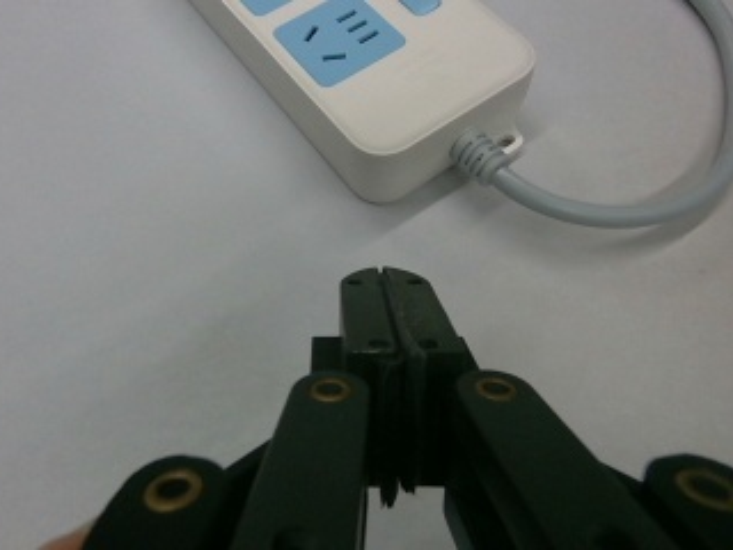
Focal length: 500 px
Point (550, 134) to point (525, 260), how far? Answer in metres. Roughly 0.05 m in a straight line.
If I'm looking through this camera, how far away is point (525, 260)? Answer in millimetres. Estimated at 167 mm.
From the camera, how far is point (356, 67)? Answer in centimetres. Its depth is about 16 cm.
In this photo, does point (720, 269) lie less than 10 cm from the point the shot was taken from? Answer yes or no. No
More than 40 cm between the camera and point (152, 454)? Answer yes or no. No
